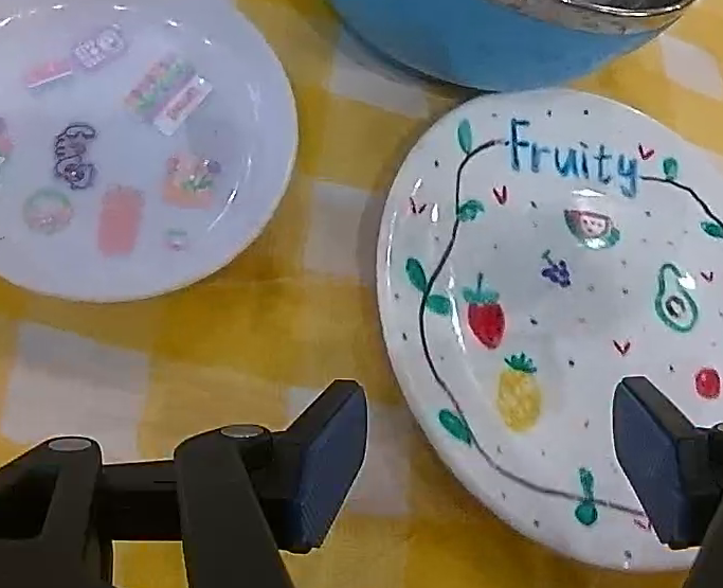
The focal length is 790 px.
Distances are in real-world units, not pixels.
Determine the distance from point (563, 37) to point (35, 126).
130 mm
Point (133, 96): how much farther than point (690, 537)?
95 mm
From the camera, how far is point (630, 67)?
268 mm
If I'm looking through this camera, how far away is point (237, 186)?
189 mm
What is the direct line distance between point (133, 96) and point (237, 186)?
37 mm
